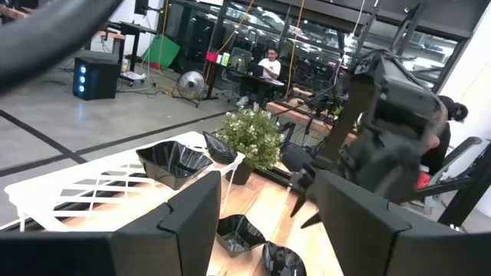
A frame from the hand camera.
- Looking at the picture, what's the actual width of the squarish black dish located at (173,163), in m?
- ~0.087m
